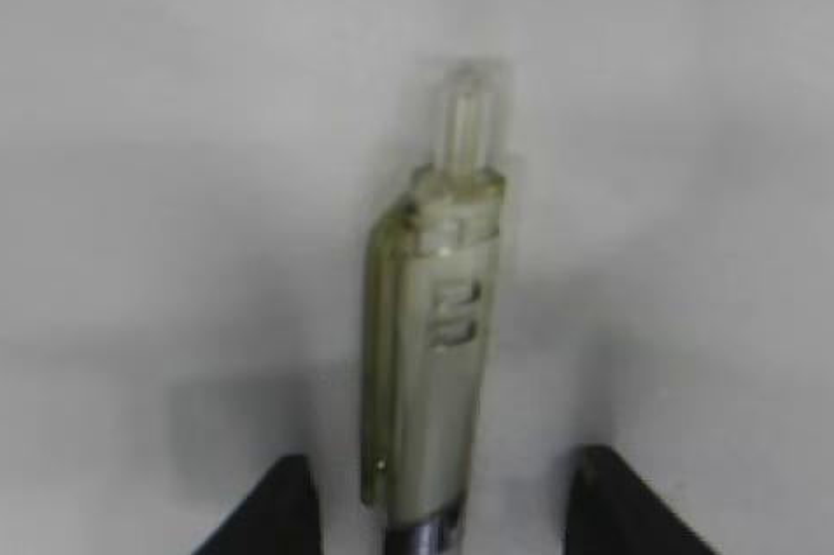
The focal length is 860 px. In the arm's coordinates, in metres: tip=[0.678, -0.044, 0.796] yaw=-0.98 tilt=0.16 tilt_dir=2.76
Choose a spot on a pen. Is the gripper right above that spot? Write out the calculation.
Pen: at (430, 436)
Going straight down, the gripper lands at: (438, 478)
Offset right in the picture ≈ -0.001 m
Offset up in the picture ≈ 0.014 m
Picture right, in the arm's axes = (cos(yaw), sin(yaw)) = (cos(-0.98), sin(-0.98)) = (0.557, -0.830)
Picture up, in the arm's axes = (-sin(yaw), cos(yaw)) = (0.830, 0.557)
Move = offset right * picture right + offset up * picture up = -0.001 * (0.557, -0.830) + 0.014 * (0.830, 0.557) = (0.011, 0.009) m
Target = tip + move = (0.678, -0.044) + (0.011, 0.009) = (0.689, -0.035) m
Distance to move = sqrt(0.011^2 + 0.009^2) = 0.014 m
Lined up (within 0.02 m)? 0.014 < 0.02, so yes
